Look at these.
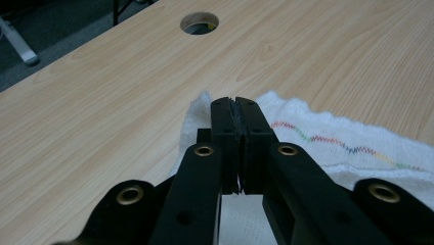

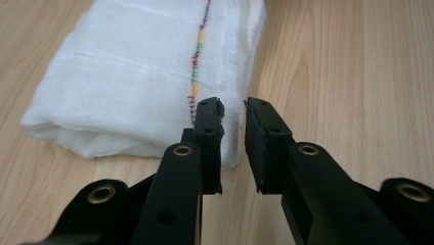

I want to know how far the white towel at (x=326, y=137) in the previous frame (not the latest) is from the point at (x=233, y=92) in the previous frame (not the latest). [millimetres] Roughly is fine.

94

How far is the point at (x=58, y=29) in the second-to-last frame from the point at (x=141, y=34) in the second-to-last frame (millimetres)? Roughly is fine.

1546

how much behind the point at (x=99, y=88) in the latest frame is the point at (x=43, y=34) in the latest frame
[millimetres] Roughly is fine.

69

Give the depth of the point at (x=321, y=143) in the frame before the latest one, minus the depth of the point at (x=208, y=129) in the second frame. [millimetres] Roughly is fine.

105

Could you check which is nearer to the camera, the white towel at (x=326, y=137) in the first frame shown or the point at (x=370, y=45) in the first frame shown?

white towel at (x=326, y=137) in the first frame shown

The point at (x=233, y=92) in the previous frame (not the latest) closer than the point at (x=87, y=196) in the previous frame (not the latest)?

No

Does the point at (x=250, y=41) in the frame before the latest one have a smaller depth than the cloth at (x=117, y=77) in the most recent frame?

No

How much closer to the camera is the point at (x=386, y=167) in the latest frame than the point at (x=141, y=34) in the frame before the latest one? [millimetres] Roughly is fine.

155

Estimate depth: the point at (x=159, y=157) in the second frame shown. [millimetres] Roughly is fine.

141

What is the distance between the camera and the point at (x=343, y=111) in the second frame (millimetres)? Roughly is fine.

137

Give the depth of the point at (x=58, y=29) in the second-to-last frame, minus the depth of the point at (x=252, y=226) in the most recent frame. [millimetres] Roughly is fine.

1294

